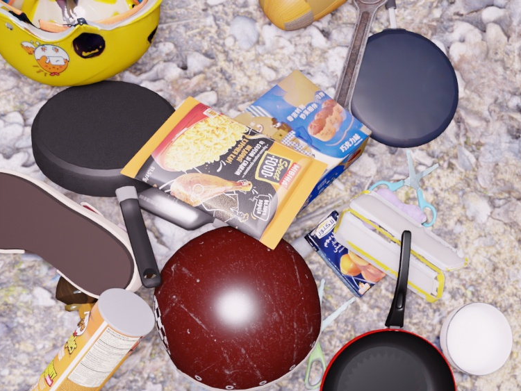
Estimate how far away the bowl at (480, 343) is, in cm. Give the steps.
Opposite edges: (439, 338), (512, 338)
Physical size ≈ 11.5 cm
Size in pixels = 512 - 439 = 73 px
Focal length ≈ 640 px
Depth = focal length · physical size / size in pixels = 640 · 11.5 / 73 = 100.8 cm
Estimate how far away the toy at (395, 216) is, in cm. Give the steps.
Opposite edges: (358, 195), (428, 237)
Physical size ≈ 12.9 cm
Size in pixels = √((428 - 358)² + (237 - 195)²) = 82 px
Depth = focal length · physical size / size in pixels = 640 · 12.9 / 82 = 100.7 cm
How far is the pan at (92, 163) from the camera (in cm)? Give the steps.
Opposite edges: (144, 87), (144, 286)
Physical size ≈ 26.6 cm
Size in pixels = 286 - 87 = 199 px
Depth = focal length · physical size / size in pixels = 640 · 26.6 / 199 = 85.5 cm
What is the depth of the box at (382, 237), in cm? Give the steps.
Opposite edges: (343, 211), (444, 283)
Physical size ≈ 18.8 cm
Size in pixels = √((444 - 343)² + (283 - 211)²) = 124 px
Depth = focal length · physical size / size in pixels = 640 · 18.8 / 124 = 97.0 cm
